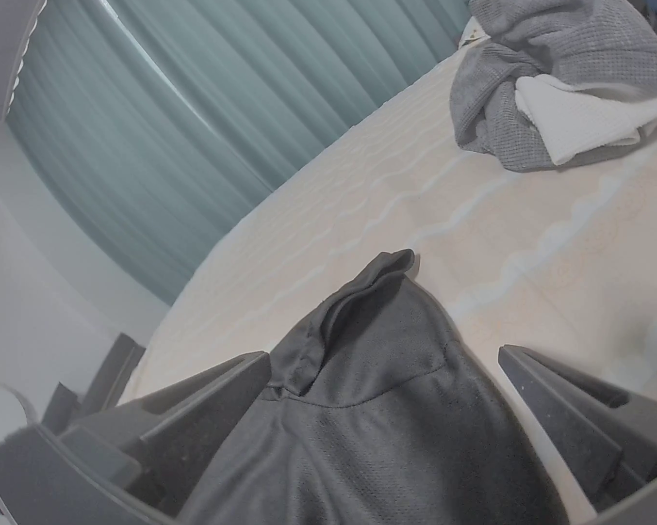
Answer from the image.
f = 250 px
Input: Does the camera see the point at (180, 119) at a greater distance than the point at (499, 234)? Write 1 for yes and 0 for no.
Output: 1
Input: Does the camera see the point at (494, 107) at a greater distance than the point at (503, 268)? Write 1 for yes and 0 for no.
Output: 1
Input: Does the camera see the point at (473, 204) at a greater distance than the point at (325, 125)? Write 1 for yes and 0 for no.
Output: 0
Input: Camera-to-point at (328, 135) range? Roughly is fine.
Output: It's roughly 128 centimeters from the lens.
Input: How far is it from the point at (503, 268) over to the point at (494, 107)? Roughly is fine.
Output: My estimate is 16 centimeters.
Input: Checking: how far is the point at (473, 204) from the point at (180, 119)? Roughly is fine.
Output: The distance is about 168 centimeters.
